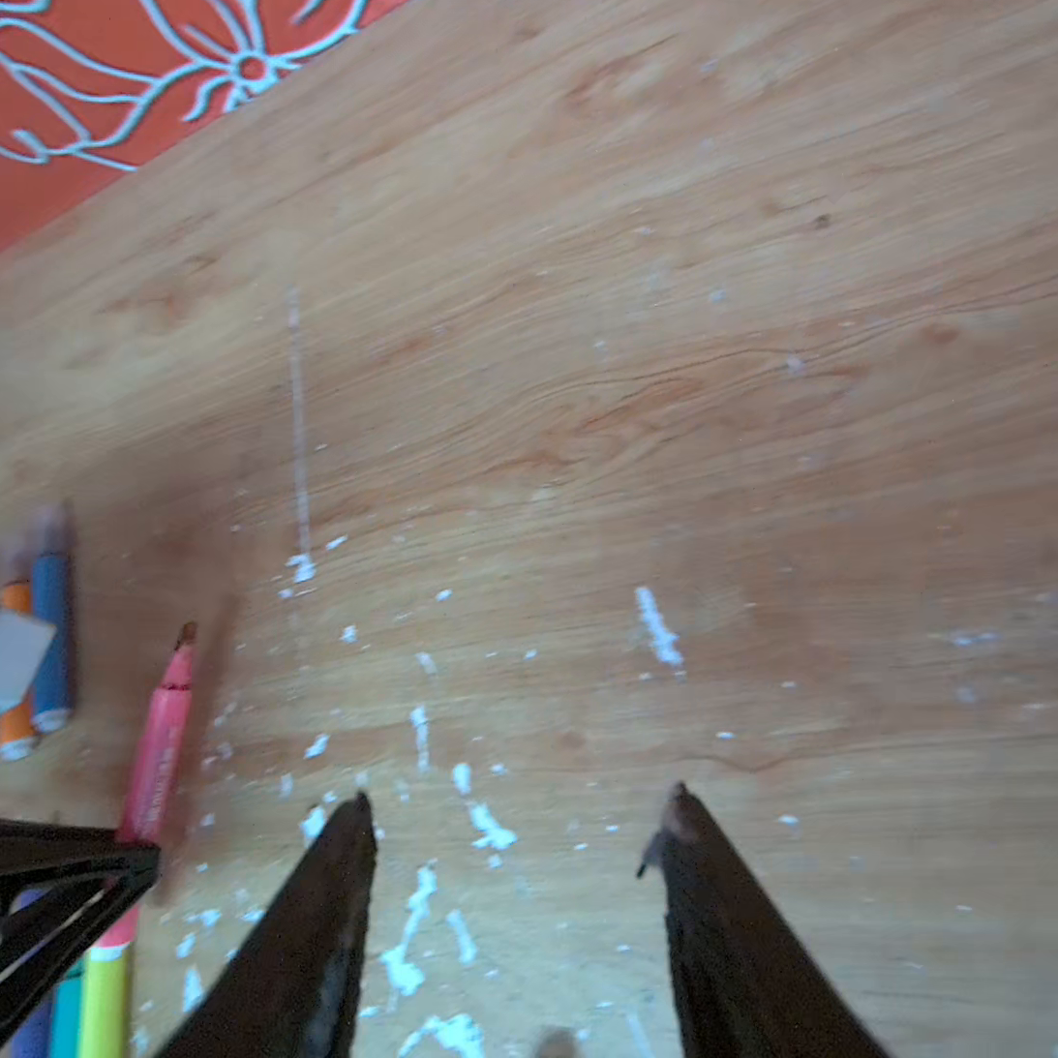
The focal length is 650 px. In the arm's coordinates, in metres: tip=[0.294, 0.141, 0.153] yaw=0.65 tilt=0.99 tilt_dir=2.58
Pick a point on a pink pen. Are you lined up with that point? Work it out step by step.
Pink pen: at (156, 761)
Where the gripper would land if lowered straight down: (716, 799)
Error right in the picture ≈ -0.227 m
Error up in the picture ≈ 0.013 m
Picture right, in the arm's axes = (cos(yaw), sin(yaw)) = (cos(0.65), sin(0.65)) = (0.796, 0.605)
Picture up, in the arm's axes = (-sin(yaw), cos(yaw)) = (-0.605, 0.796)
Move = error right × picture right + error up × picture up = -0.227 × (0.796, 0.605) + 0.013 × (-0.605, 0.796) = (-0.189, -0.127) m
Goal = tip + move = (0.294, 0.141) + (-0.189, -0.127) = (0.105, 0.014) m
Distance to move = √((-0.189)² + (-0.127)²) = 0.228 m
Lined up (within 0.02 m)? 0.228 ≥ 0.02, so no
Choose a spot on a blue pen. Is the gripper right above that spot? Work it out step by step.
Blue pen: at (52, 697)
Where the gripper would land if lowered straight down: (716, 799)
Error right in the picture ≈ -0.342 m
Error up in the picture ≈ 0.045 m
Picture right, in the arm's axes = (cos(yaw), sin(yaw)) = (cos(0.65), sin(0.65)) = (0.796, 0.605)
Picture up, in the arm's axes = (-sin(yaw), cos(yaw)) = (-0.605, 0.796)
Move = error right × picture right + error up × picture up = -0.342 × (0.796, 0.605) + 0.045 × (-0.605, 0.796) = (-0.299, -0.171) m
Goal = tip + move = (0.294, 0.141) + (-0.299, -0.171) = (-0.005, -0.030) m
Distance to move = √((-0.299)² + (-0.171)²) = 0.344 m
Lined up (within 0.02 m)? 0.344 ≥ 0.02, so no
